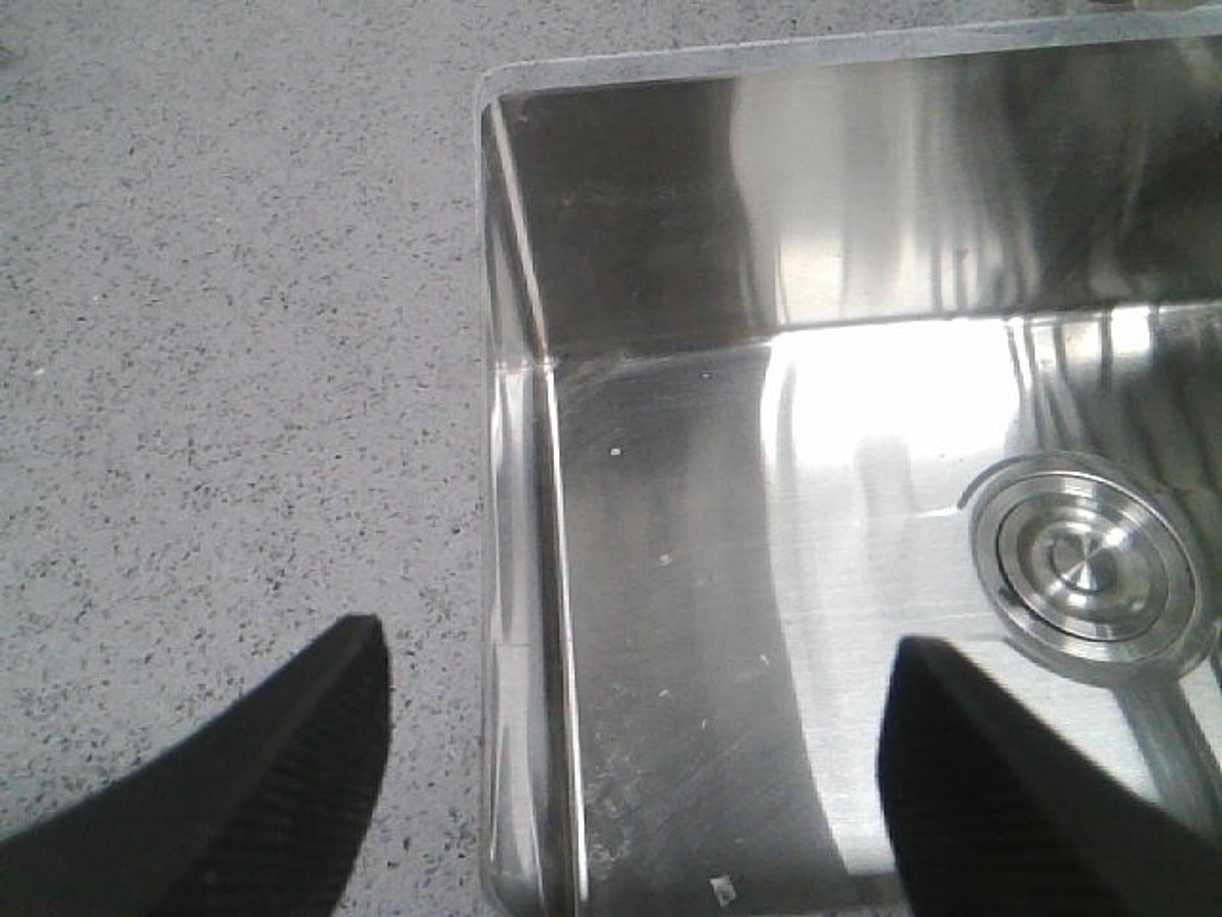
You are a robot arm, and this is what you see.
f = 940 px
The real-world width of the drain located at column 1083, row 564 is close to 11cm.
